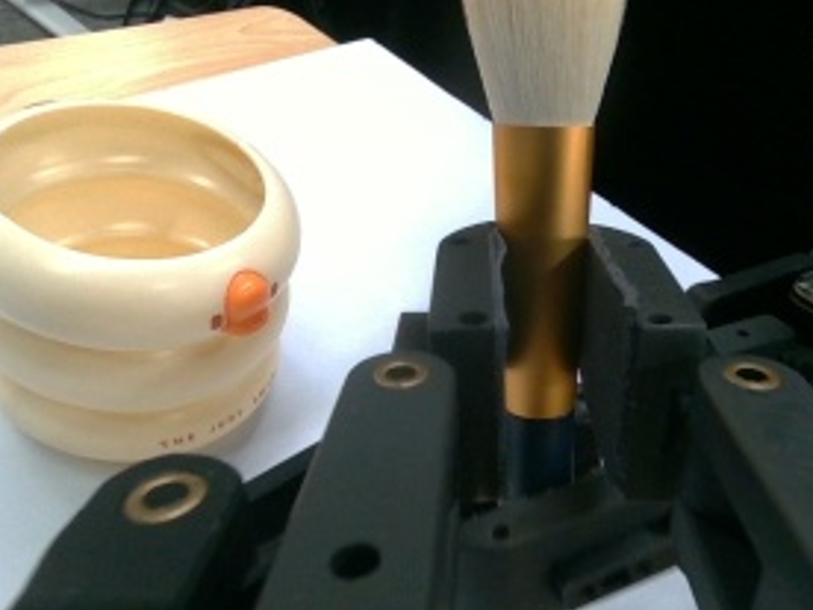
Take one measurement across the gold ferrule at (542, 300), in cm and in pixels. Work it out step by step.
Physical size ≈ 4.6 cm
Opposite edges: (542, 128), (542, 416)
Size in pixels = 416 − 128 = 288 px
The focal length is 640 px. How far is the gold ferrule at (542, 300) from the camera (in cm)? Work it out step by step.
Distance = focal length × physical size ÷ size in pixels = 640 × 4.6 ÷ 288 = 10.2 cm
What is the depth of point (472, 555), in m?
0.101
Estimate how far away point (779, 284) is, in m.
0.161
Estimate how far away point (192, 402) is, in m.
0.215
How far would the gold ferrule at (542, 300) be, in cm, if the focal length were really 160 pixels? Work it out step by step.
Distance = focal length × physical size ÷ size in pixels = 160 × 4.6 ÷ 288 = 2.6 cm
